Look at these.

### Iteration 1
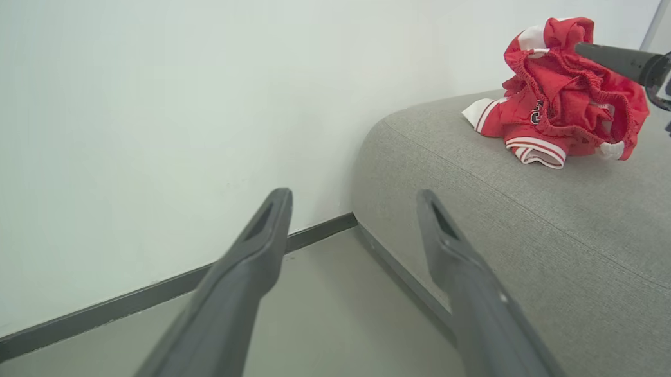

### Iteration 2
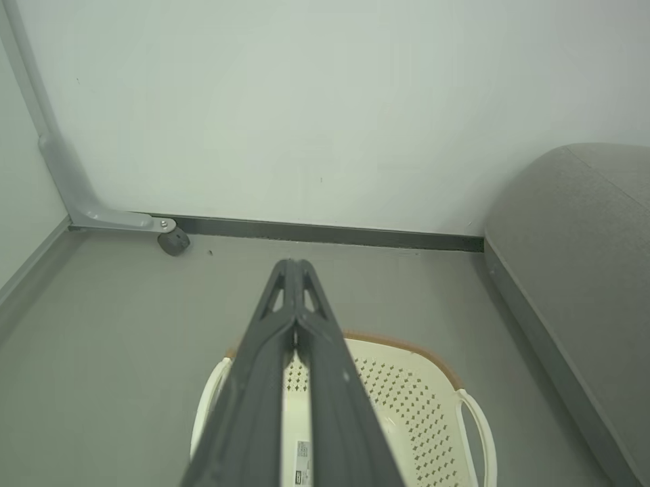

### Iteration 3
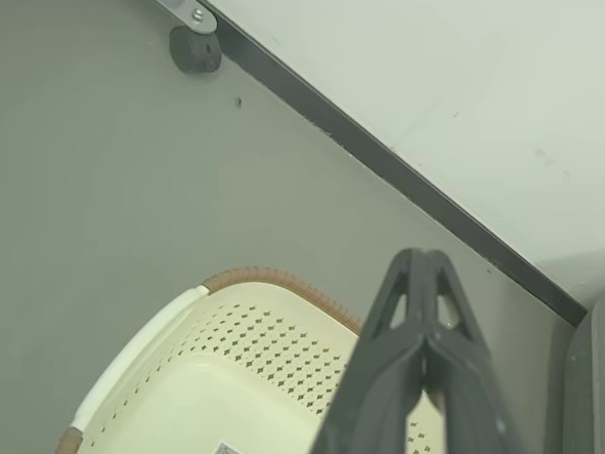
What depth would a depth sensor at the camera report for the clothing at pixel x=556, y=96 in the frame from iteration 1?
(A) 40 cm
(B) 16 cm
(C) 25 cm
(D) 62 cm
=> A
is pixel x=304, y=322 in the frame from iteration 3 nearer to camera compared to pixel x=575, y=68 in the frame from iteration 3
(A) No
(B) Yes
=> B
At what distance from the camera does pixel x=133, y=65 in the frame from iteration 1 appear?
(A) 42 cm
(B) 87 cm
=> A
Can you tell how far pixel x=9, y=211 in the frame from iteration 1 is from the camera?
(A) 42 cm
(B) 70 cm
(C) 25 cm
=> A
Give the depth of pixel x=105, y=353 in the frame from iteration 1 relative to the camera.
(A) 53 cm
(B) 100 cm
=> A
